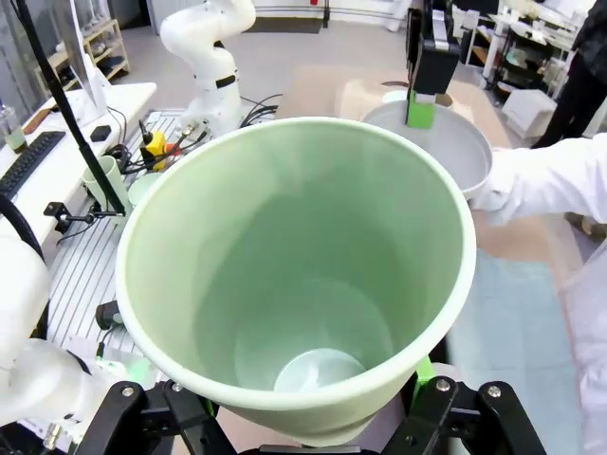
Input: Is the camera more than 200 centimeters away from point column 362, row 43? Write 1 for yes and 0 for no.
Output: 1
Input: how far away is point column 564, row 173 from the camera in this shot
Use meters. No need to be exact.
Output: It's about 0.39 meters away.
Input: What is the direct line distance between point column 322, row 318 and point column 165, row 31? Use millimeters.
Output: Somewhere around 785 millimeters.
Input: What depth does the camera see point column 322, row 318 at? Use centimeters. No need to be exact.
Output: Looks like 17 centimeters.
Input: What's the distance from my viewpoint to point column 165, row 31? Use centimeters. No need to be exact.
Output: Around 65 centimeters.
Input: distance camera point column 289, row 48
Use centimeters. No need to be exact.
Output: Roughly 308 centimeters.
